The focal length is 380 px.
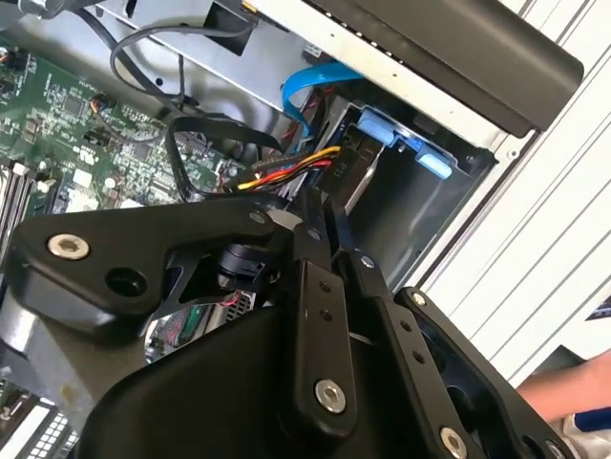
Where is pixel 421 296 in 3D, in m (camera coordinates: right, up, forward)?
(0.037, -0.022, 0.120)

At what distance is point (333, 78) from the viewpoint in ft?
0.52

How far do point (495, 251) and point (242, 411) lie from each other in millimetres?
359

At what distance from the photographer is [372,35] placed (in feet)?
0.46

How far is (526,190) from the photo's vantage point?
33.9 cm

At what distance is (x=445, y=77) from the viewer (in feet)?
0.48

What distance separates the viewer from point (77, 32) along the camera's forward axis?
0.29 meters

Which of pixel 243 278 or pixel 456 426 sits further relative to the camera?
pixel 243 278

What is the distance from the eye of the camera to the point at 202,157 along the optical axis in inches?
12.21

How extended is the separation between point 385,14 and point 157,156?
230 millimetres

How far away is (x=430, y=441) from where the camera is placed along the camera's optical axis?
0.06 metres

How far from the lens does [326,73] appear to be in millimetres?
158

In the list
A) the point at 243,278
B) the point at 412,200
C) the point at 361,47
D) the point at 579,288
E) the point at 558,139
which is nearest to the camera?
the point at 243,278

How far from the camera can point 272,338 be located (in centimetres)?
8.2

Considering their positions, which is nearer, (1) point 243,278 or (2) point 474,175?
(1) point 243,278

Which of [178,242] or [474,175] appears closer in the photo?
[178,242]

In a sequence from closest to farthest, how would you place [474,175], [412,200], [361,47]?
[361,47]
[474,175]
[412,200]

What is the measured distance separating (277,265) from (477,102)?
4.13 inches

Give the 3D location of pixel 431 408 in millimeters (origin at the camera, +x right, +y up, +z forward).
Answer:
(24, -34, 71)

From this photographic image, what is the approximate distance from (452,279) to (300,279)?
323 mm

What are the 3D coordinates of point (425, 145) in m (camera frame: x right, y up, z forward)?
(0.055, 0.037, 0.172)

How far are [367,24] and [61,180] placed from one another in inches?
11.50

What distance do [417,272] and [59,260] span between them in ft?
0.51
